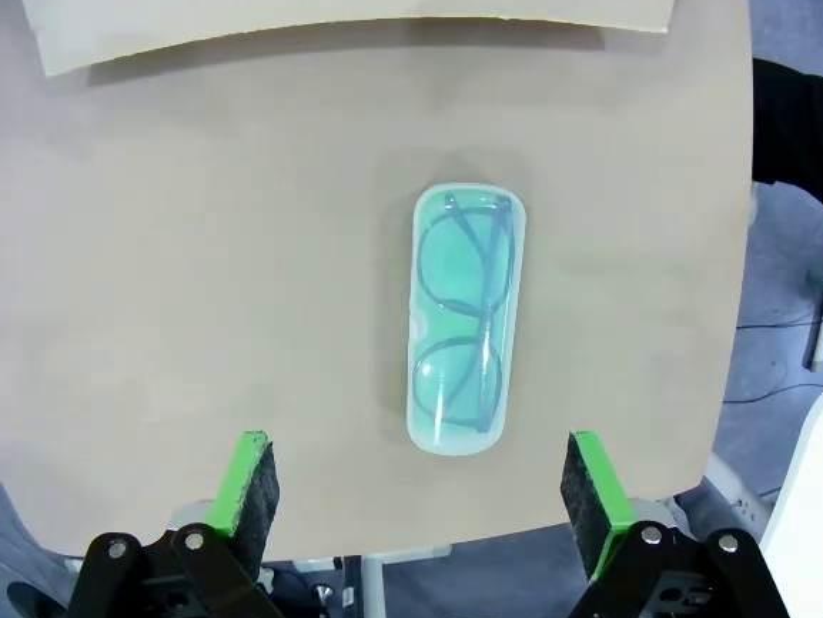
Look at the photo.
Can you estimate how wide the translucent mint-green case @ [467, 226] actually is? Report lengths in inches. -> Probably around 2.2 in.
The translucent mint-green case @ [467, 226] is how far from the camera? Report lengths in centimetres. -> Roughly 26.7 cm.
